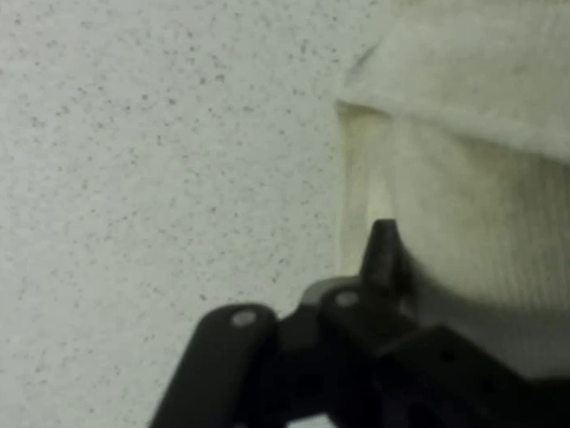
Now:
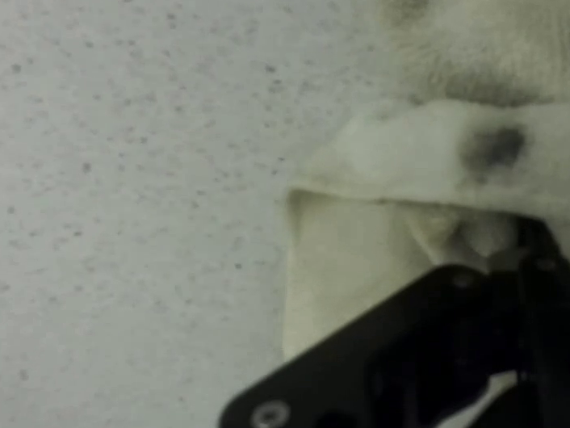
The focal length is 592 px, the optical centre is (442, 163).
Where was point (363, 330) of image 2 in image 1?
on the gripper
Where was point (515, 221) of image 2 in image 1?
moved
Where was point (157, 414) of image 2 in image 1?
out of view
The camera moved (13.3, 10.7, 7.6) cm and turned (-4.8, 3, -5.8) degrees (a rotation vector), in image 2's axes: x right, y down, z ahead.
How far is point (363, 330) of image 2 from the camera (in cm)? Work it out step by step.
In image 1: it moves with the camera, so can't triangulate
Depth: about 10.5 cm
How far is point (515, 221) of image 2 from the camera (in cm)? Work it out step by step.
In image 1: it moved, so can't triangulate
Depth: about 14.9 cm
